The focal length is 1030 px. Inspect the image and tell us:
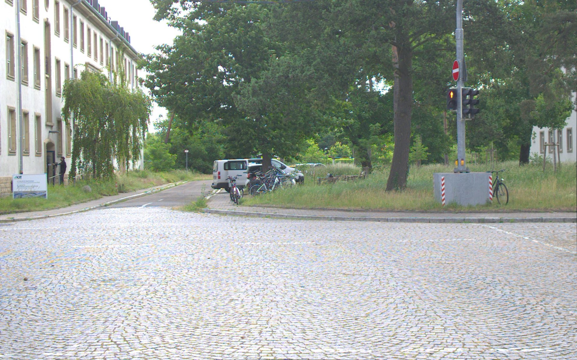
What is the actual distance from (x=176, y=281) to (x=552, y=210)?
651 inches

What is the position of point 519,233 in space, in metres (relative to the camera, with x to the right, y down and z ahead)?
(4.77, 1.16, 21.08)

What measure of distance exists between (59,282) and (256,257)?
3954 millimetres

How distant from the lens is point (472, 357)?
26.7 feet

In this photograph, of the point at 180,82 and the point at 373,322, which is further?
the point at 180,82

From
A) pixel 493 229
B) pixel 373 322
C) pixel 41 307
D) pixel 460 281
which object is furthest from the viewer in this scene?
pixel 493 229

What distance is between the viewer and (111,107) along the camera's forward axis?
2310 inches

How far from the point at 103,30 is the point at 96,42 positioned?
11.3 feet

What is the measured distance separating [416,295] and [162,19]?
40620mm

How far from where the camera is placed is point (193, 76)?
48999mm

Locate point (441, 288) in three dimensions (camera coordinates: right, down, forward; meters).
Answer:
(1.86, 1.34, 12.38)

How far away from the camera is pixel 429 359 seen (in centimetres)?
805

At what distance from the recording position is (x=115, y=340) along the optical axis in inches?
354

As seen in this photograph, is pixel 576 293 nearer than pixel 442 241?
Yes

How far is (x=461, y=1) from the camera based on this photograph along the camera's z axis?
31.8 m

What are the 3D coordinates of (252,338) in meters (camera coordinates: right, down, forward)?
(-0.29, 1.40, 8.94)

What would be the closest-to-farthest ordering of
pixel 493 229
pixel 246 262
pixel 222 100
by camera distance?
1. pixel 246 262
2. pixel 493 229
3. pixel 222 100

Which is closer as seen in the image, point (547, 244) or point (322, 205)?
point (547, 244)

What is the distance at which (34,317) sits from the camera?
10580mm

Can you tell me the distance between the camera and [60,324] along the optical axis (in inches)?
392

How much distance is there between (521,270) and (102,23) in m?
62.1

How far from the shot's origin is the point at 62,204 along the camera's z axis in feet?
126

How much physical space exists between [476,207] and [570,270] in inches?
561
